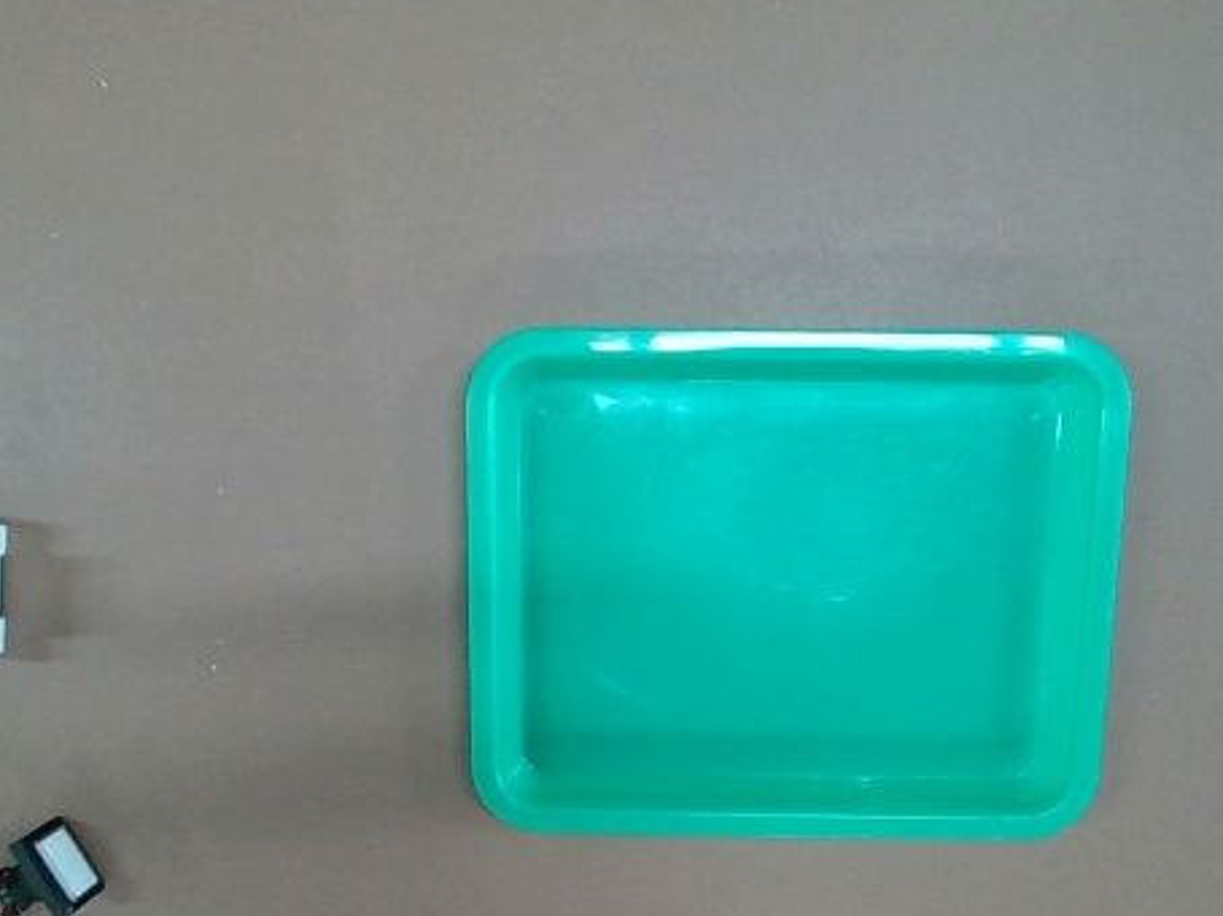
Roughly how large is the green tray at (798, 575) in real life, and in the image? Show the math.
True size ≈ 32.8 cm
Opposite edges: (473, 581), (1114, 587)
Apparent size = √((1114 - 473)² + (587 - 581)²) = 641 px
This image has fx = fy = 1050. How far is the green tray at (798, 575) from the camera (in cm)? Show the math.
Distance from the camera = focal length × true size / apparent size = 1050 × 32.8 / 641 = 53.7 cm
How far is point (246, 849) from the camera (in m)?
0.597
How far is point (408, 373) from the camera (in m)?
0.549
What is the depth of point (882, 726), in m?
0.571
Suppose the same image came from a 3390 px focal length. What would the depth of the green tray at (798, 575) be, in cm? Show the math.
Distance from the camera = focal length × true size / apparent size = 3390 × 32.8 / 641 = 173.5 cm
